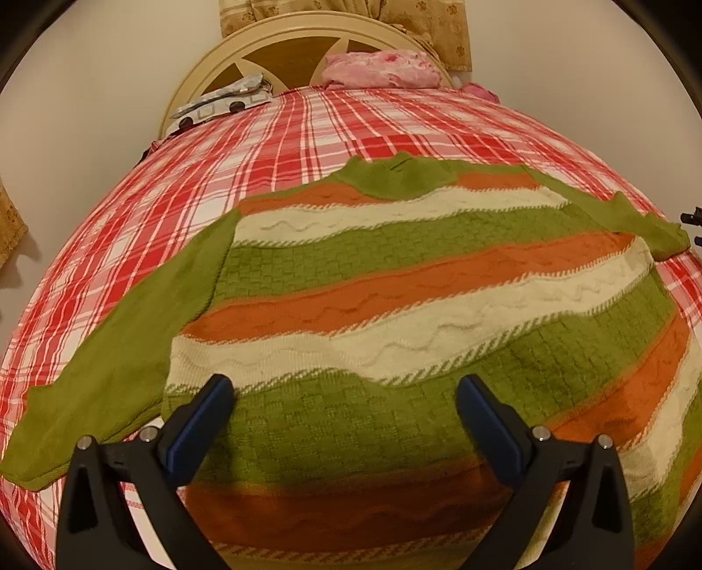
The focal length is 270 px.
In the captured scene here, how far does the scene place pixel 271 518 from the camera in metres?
0.08

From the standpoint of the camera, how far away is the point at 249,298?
0.517 ft

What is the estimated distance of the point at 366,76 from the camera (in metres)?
0.87

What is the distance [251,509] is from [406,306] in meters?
0.13

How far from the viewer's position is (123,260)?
10.16 inches

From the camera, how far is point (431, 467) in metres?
0.09

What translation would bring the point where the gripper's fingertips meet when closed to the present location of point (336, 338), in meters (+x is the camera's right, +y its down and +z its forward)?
(-0.003, -0.016, 0.006)

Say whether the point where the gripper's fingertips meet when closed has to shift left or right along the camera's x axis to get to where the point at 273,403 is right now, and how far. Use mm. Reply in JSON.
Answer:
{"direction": "left", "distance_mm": 30}

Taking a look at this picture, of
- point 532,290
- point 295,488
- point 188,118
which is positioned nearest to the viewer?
point 295,488

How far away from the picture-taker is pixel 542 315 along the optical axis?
111 millimetres

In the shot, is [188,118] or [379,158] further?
[188,118]

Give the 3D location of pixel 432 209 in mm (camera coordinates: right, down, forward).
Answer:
(72, -73, 199)

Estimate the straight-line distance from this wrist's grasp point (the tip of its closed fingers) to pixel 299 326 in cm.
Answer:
3.4

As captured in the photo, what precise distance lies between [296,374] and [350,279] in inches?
2.69

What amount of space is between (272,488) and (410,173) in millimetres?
276

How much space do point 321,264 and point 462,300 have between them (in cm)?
9.0

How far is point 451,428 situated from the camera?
0.319 feet

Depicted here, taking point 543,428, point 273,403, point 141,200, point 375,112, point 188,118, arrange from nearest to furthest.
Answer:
point 543,428 → point 273,403 → point 141,200 → point 375,112 → point 188,118

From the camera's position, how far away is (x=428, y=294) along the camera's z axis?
14.3cm

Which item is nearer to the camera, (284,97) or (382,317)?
(382,317)

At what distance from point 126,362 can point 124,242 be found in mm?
259

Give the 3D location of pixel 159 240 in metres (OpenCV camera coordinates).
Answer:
(-0.225, -0.074, 0.264)

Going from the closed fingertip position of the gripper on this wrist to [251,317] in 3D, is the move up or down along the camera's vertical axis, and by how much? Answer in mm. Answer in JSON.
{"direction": "up", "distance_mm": 25}

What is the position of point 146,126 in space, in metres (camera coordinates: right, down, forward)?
(-1.290, -1.142, 1.107)

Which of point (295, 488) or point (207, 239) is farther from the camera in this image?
point (207, 239)

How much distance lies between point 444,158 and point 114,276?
451 mm

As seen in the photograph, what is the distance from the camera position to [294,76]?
1106 mm
